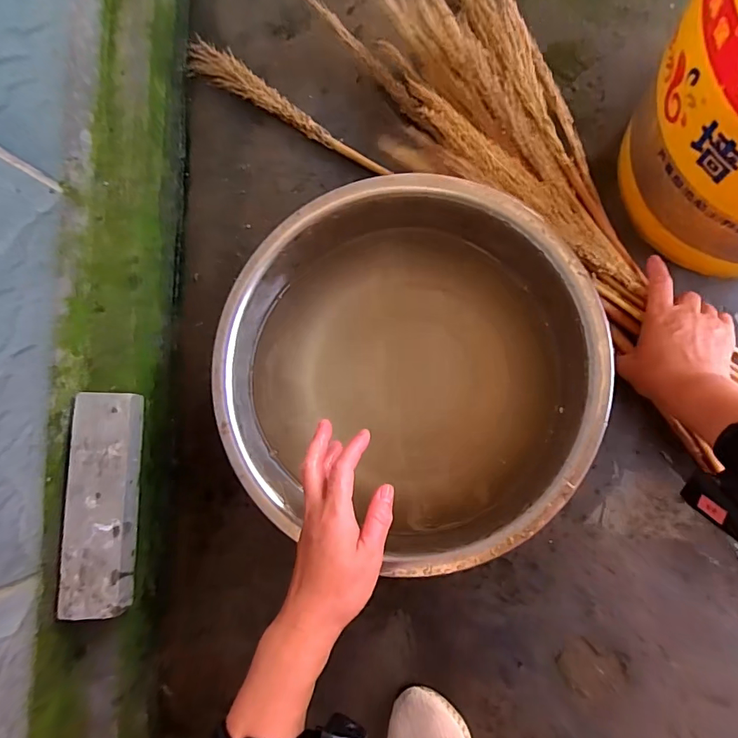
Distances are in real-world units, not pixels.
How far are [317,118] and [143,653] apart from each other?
70.9 centimetres

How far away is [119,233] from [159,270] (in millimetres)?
59

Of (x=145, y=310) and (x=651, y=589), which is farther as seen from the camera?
(x=145, y=310)

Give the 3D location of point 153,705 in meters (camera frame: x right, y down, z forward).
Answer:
(-0.284, 0.447, 0.582)

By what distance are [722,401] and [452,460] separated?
0.887ft

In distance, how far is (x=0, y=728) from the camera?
1.398ft

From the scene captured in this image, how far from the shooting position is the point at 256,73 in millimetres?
645

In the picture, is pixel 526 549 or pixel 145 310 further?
pixel 145 310

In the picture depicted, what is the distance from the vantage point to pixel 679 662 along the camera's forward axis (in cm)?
45.6

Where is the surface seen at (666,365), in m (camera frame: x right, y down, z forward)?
(0.267, -0.002, 0.390)

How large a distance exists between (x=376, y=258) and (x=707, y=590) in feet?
1.705

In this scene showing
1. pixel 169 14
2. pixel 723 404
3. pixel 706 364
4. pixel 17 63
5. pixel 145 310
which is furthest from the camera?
pixel 169 14

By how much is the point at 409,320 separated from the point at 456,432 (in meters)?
0.145

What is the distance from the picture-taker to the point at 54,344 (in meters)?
0.509

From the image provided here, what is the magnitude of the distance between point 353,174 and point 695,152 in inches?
14.78

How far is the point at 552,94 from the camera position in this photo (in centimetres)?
52.5

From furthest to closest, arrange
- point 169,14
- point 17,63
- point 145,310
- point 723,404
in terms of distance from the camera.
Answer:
point 169,14, point 145,310, point 17,63, point 723,404

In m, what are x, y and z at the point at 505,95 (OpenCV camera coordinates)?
(0.148, -0.291, 0.496)

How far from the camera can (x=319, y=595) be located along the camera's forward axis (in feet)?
1.042

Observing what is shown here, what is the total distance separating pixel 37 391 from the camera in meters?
0.480

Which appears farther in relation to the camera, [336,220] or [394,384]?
[394,384]

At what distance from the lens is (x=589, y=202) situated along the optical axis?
495 mm

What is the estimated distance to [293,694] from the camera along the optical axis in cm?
29.7
